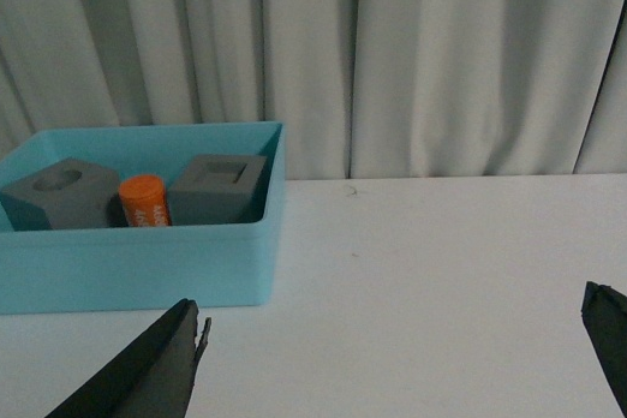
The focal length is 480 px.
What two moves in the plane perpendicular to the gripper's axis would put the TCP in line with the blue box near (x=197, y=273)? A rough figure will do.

Shift 14 cm left and 22 cm down.

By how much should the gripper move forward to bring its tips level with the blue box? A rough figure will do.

28 cm from the fingertips.

